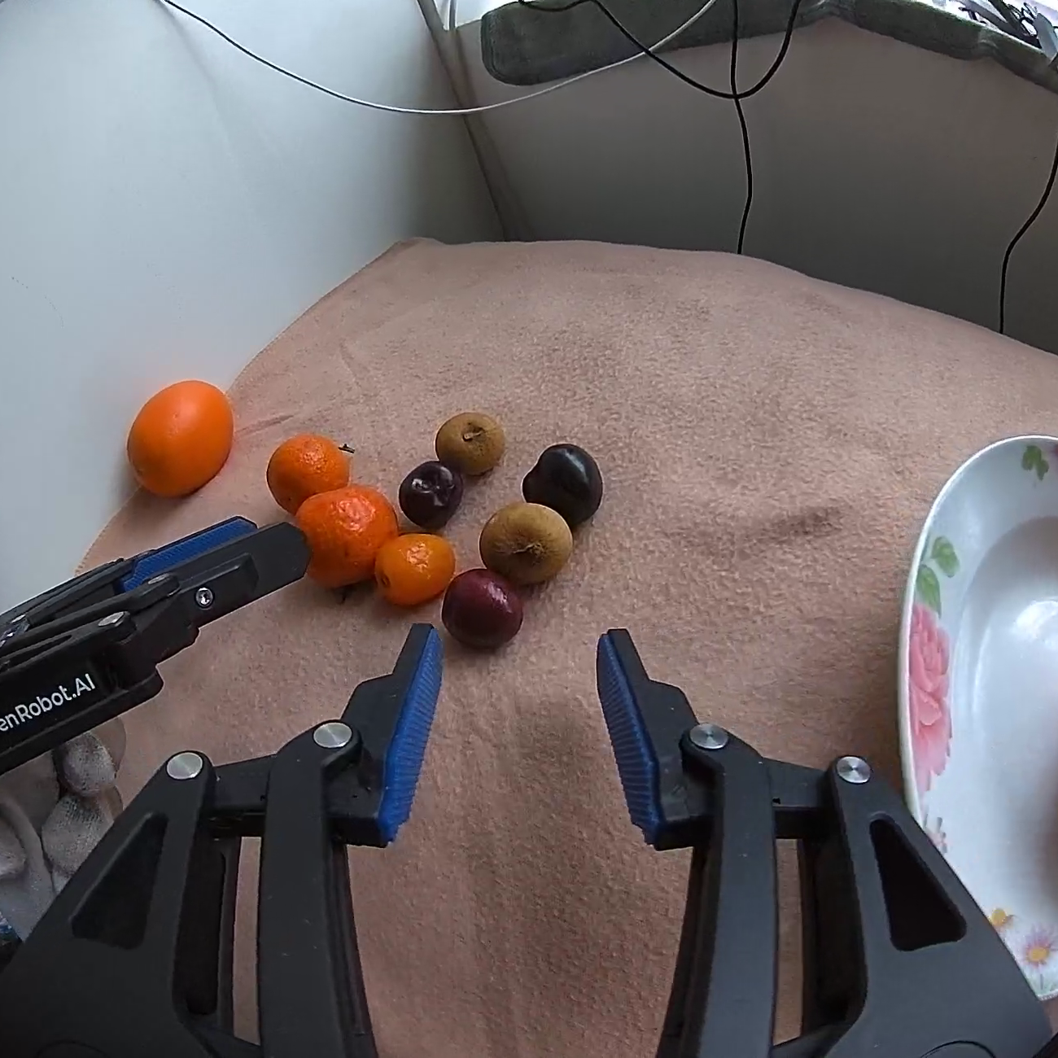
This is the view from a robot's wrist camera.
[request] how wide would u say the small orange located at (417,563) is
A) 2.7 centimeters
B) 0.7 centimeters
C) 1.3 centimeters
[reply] A
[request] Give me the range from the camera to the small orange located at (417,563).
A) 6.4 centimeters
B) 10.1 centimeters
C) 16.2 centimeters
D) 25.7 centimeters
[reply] C
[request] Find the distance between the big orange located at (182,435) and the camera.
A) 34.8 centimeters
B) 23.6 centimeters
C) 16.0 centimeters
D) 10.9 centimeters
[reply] B
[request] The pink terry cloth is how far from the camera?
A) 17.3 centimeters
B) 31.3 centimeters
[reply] A
